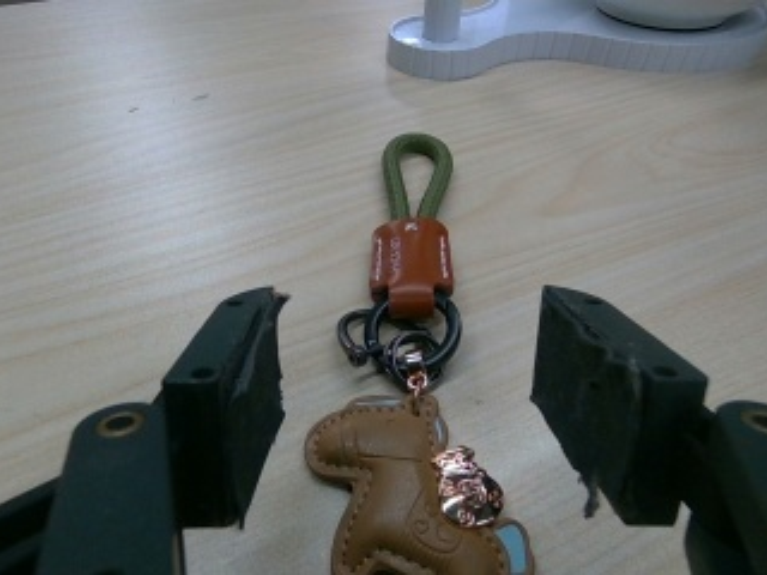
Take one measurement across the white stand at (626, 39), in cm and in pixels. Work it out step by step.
True size ≈ 22.2 cm
Endpoints: (389, 39), (765, 39)
Size in the image = 765 − 389 = 376 px
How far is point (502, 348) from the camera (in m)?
0.152
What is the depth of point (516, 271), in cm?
17.5
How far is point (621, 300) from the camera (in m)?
0.166
